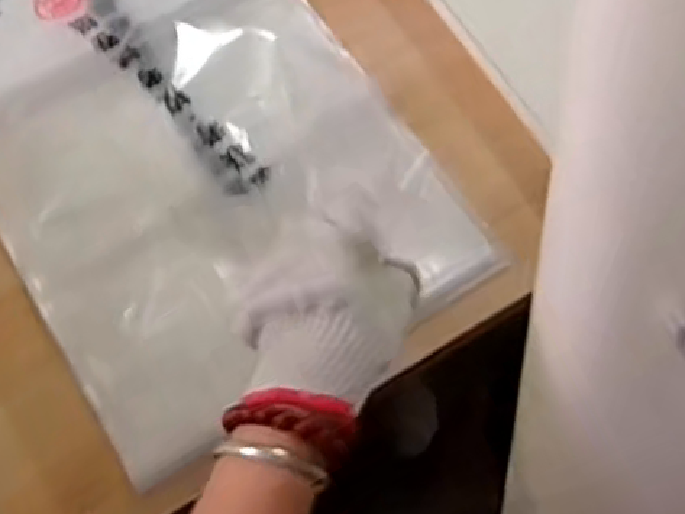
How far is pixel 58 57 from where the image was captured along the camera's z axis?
2.286 ft

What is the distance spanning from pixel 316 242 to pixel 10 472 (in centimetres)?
26.9

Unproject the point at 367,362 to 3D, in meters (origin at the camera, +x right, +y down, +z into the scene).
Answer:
(0.015, 0.052, 0.461)

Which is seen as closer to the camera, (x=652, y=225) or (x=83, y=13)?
(x=652, y=225)

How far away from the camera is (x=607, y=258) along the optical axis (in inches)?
18.16

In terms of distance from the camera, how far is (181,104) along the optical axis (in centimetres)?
66.4

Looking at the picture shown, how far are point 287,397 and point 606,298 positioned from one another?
173mm

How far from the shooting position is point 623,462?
477 millimetres

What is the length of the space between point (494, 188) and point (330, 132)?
0.130 meters

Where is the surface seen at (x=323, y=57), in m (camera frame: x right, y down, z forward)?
(-0.013, -0.161, 0.698)

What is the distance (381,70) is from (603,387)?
369 millimetres

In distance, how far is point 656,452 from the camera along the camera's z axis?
18.59 inches

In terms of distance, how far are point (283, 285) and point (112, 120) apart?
0.264 meters

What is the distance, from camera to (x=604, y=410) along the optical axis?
0.468 metres

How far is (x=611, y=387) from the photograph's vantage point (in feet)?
1.524

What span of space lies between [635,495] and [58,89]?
491 millimetres

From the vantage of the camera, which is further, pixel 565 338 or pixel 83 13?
pixel 83 13

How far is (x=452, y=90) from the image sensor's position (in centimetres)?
70.1

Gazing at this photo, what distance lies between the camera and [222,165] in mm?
649

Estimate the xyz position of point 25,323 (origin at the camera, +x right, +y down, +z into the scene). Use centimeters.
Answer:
(-21.4, 4.2, 64.2)
